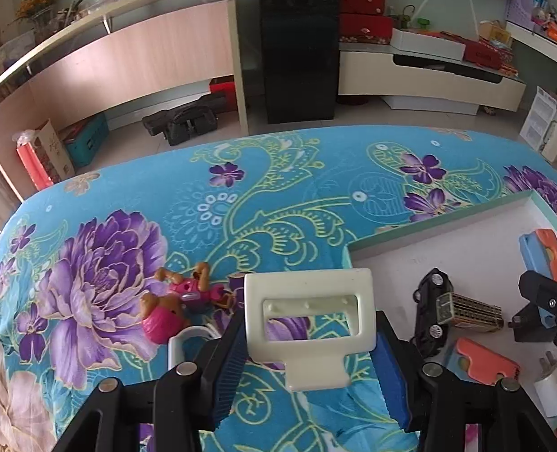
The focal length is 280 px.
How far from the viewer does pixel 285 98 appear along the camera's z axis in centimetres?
116.5

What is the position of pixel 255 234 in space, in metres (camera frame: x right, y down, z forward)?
(-0.022, 0.008, 0.273)

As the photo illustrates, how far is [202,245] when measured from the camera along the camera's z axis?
0.877ft

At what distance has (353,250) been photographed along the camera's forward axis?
0.23 meters

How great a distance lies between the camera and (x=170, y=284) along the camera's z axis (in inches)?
8.67

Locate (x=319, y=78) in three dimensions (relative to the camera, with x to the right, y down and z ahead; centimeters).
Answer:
(16.8, -66.2, 110.5)

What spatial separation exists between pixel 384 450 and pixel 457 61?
1.65 metres

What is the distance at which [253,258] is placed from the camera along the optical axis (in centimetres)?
25.7

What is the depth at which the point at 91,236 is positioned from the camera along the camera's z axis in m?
0.29

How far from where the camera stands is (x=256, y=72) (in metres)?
1.28

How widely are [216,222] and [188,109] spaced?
2.598ft

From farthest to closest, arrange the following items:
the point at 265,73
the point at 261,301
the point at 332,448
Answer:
the point at 265,73 → the point at 332,448 → the point at 261,301

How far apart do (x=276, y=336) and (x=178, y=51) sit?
1338 mm

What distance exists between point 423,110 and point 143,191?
1.53 meters

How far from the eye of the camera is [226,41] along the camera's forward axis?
106.5 centimetres

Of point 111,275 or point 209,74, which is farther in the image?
point 209,74

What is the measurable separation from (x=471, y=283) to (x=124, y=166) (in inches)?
18.97

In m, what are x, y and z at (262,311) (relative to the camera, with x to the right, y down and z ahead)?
(-0.006, 0.032, 0.100)

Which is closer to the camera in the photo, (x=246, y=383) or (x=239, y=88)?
(x=246, y=383)

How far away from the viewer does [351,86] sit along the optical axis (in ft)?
3.81

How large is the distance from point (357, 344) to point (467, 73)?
5.460 ft

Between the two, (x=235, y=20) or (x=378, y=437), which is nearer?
(x=378, y=437)

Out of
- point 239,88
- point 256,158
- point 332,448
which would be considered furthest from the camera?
point 239,88
